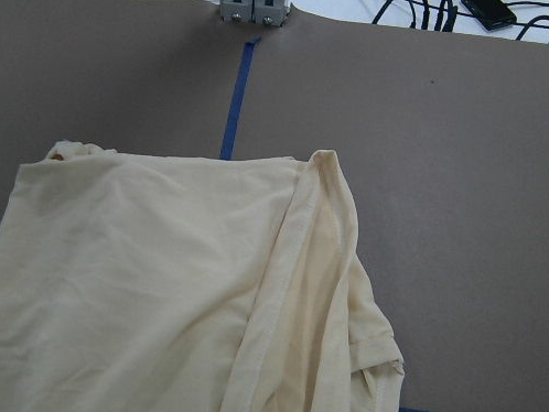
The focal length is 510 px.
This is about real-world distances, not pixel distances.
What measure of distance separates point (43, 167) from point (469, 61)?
0.42 m

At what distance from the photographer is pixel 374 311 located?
35.6 cm

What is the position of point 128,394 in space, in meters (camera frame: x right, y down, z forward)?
(-0.094, 0.122, 0.323)

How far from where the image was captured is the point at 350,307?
1.172ft

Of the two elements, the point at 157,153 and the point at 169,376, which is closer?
the point at 169,376

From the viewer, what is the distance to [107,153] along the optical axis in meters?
0.42

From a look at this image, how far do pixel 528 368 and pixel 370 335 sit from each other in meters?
0.11

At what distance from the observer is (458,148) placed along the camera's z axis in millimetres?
465

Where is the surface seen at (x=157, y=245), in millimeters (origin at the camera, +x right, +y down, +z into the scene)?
(-90, 30, 389)

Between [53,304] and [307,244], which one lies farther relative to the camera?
[307,244]

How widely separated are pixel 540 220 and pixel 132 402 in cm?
34.7

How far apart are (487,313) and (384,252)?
0.09 metres

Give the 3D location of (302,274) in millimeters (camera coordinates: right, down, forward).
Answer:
(21, 52, 383)

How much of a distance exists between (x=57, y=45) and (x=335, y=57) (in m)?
0.28

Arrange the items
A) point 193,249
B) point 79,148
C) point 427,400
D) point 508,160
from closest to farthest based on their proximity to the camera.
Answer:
point 427,400 → point 193,249 → point 79,148 → point 508,160

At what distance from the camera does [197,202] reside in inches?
16.25

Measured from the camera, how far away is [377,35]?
1.784 ft

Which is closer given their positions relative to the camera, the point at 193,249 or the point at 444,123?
the point at 193,249

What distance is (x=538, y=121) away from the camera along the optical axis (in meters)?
0.49

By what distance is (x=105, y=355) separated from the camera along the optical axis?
33.8cm

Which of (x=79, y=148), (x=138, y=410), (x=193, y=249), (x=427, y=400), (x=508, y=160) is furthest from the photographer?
(x=508, y=160)

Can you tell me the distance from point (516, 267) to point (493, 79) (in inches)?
8.33

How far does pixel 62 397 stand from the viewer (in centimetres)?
31.9
